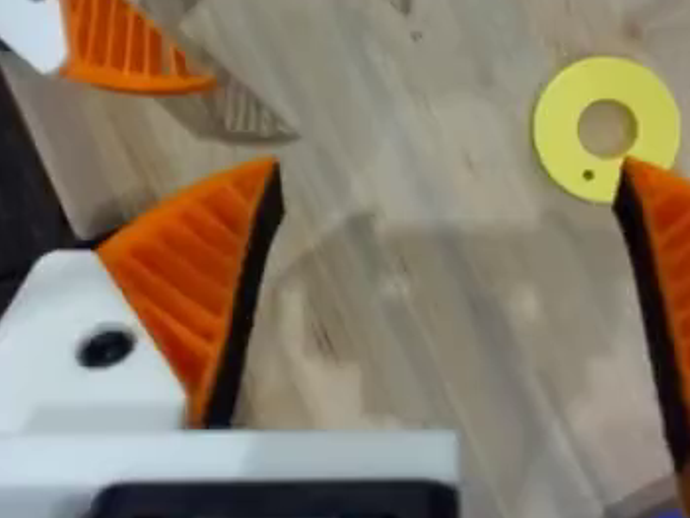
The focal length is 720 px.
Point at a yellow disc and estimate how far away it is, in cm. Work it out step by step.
Location: (600, 79)
Endpoints: (542, 160), (668, 89)
Apparent size = √((668 - 542)² + (160 - 89)²) = 145 px
True size ≈ 8.7 cm
Depth = focal length · true size / apparent size = 720 · 8.7 / 145 = 43.2 cm
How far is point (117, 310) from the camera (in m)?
0.124
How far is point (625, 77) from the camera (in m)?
0.435
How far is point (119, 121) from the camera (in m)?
0.444
